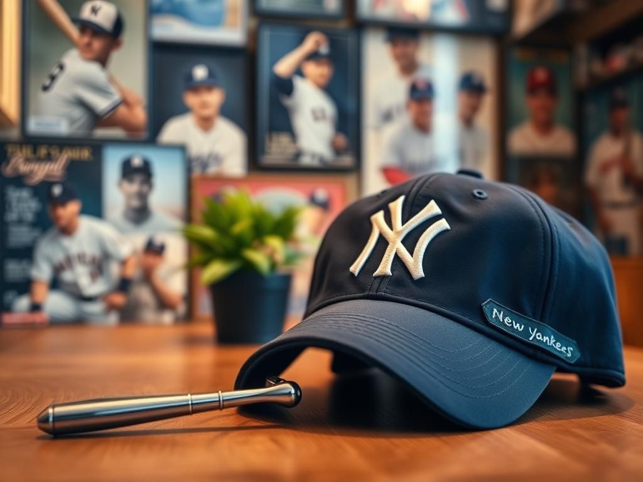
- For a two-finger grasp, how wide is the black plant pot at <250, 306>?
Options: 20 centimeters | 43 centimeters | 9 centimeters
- 9 centimeters
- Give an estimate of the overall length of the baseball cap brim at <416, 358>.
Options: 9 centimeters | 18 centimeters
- 18 centimeters
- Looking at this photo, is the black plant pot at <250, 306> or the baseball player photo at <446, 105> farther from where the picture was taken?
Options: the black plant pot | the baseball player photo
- the baseball player photo
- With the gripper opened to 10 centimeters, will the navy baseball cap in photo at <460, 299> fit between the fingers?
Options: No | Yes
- No
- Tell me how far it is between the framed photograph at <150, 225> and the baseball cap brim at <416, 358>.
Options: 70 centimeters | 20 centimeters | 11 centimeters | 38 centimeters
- 70 centimeters
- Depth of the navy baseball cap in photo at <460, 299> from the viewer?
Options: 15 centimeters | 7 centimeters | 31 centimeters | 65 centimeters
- 65 centimeters
